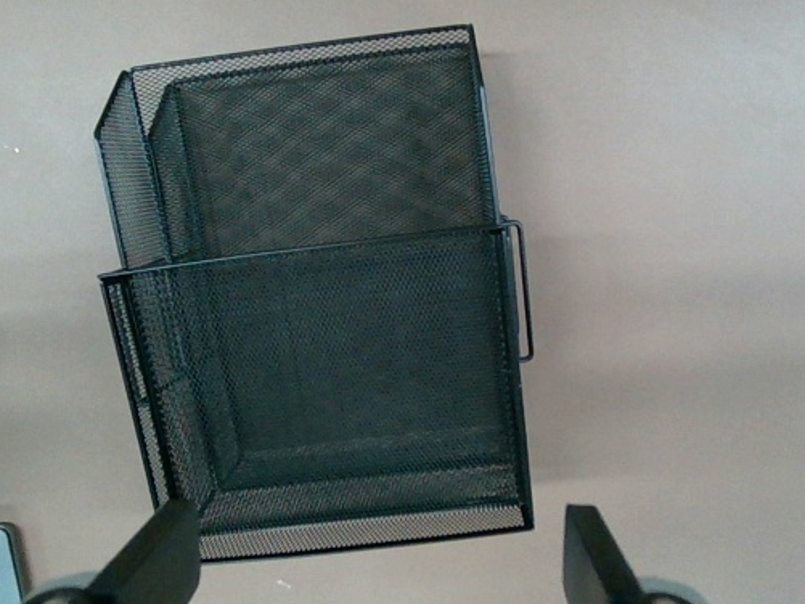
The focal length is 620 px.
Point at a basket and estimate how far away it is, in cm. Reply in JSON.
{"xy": [312, 299], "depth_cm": 52.2}
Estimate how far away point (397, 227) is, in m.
0.515
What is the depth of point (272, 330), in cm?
52.6
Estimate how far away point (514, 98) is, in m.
0.495
